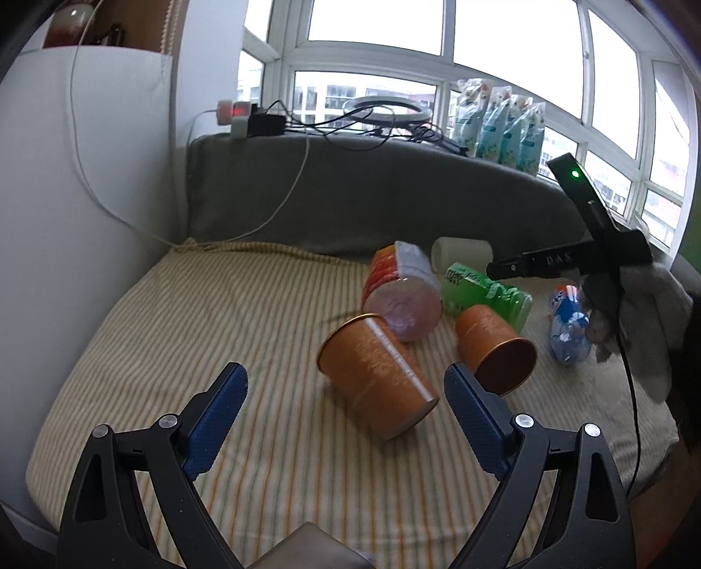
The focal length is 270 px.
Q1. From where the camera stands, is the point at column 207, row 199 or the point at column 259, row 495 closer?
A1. The point at column 259, row 495 is closer.

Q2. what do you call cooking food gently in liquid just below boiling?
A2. simmering

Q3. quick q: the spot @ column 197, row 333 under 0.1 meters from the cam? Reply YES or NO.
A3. NO.

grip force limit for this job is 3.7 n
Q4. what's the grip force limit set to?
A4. 3.7 n

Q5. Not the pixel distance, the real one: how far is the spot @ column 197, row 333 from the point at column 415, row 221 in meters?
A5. Estimated: 0.372 meters.

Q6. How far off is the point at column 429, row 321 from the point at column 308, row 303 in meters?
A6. Close to 0.149 meters.

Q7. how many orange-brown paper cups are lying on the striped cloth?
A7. there are two of them.

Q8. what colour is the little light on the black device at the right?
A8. the little light is green.

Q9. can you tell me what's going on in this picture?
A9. a two-fingered gripper faces some cups and bottles lying on a striped cloth by a window, while a gloved hand holds a black device on the right.

